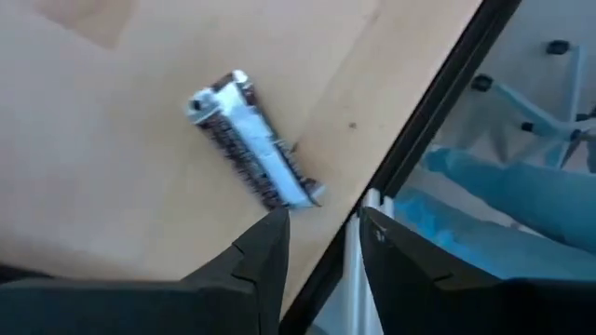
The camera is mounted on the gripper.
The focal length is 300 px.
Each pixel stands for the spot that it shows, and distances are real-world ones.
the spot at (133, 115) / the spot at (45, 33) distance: 41mm.
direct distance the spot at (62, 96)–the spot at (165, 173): 51mm.
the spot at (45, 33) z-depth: 114mm.
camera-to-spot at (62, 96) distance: 122mm.
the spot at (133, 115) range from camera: 132mm.
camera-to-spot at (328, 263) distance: 190mm.
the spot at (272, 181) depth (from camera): 151mm.
